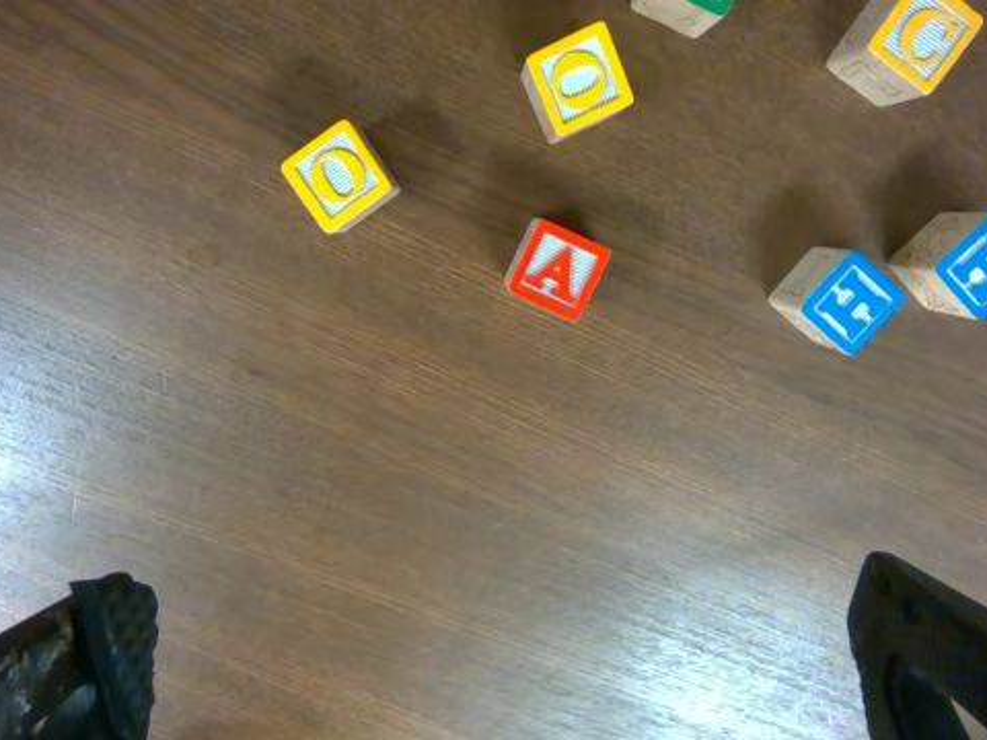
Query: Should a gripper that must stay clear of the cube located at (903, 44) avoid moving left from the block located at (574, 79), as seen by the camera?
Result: no
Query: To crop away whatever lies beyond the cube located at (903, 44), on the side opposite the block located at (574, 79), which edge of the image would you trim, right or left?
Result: right
